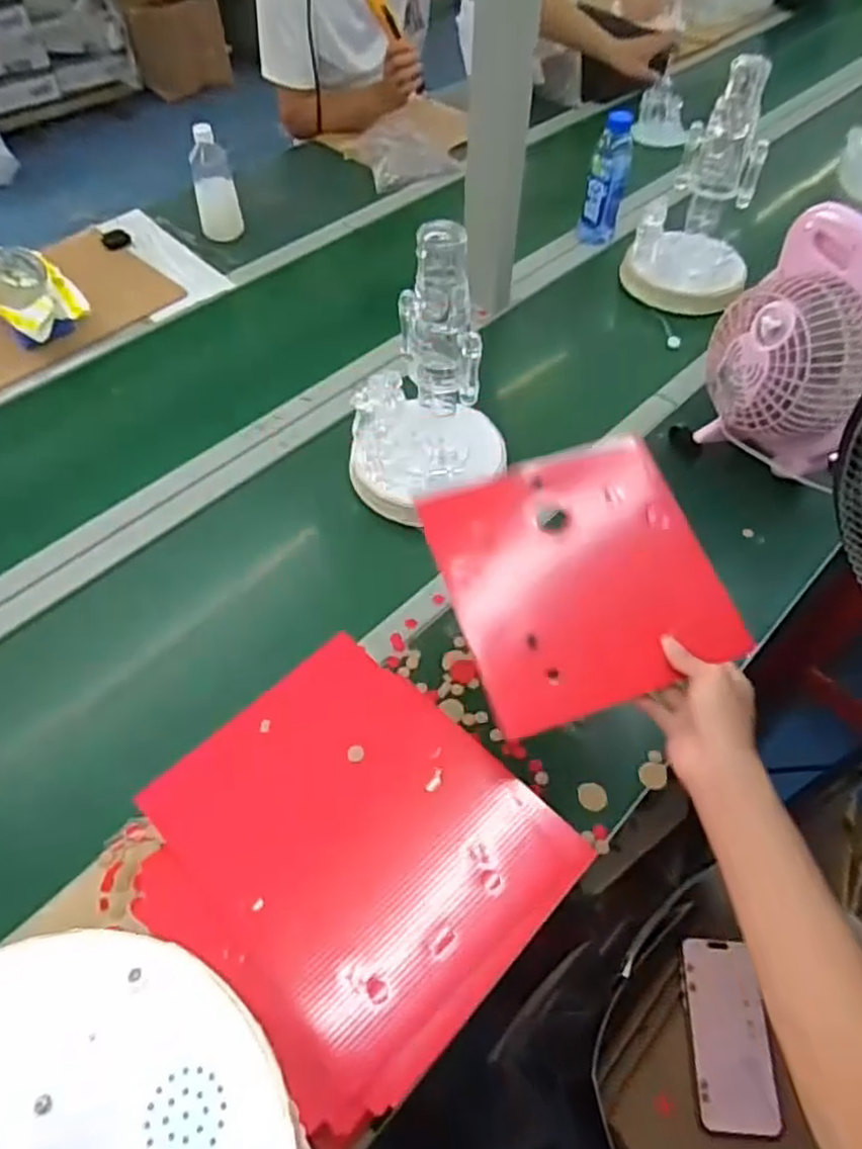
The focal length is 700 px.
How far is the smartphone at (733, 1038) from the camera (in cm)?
65.0
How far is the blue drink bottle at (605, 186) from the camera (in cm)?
130.6
